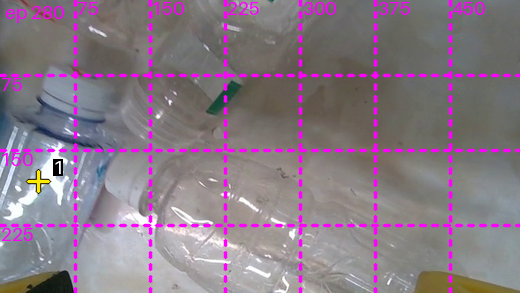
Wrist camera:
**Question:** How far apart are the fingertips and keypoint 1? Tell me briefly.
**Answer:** Measured at the fingertips, my distance to keypoint 1 is 12.6 cm.

